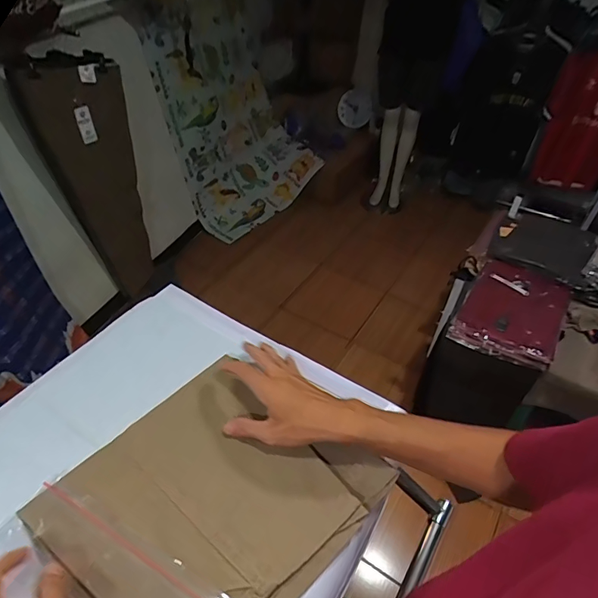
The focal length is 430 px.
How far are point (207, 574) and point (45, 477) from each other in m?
0.222

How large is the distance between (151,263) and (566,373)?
1704 millimetres

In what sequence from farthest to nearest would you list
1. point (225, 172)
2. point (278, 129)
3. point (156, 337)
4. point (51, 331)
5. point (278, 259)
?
point (278, 129) > point (225, 172) > point (278, 259) > point (51, 331) > point (156, 337)

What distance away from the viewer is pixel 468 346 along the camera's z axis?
1307 millimetres

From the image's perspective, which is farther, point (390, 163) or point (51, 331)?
point (390, 163)

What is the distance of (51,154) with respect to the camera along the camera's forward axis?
1.555 meters

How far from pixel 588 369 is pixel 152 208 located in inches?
70.50

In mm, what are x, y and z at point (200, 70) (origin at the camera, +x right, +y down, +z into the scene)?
(-494, -1136, 2200)

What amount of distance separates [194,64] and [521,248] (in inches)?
68.20

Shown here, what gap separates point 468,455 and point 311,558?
7.40 inches

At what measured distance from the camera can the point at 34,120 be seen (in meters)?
1.459

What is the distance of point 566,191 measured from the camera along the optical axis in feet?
7.293

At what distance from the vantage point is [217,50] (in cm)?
229.4

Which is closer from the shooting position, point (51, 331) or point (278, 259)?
point (51, 331)

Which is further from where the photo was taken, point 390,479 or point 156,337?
point 156,337

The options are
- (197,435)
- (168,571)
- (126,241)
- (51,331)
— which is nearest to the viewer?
(168,571)

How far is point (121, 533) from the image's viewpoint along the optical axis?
419 mm

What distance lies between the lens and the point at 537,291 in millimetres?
1383

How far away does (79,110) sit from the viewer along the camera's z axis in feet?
4.941

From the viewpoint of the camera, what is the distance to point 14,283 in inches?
54.69

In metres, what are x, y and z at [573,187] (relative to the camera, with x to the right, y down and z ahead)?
(1.350, -0.545, 2.187)

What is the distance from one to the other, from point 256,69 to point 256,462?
104.51 inches

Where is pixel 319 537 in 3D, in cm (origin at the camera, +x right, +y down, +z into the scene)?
(2.0, 24.3, 42.7)
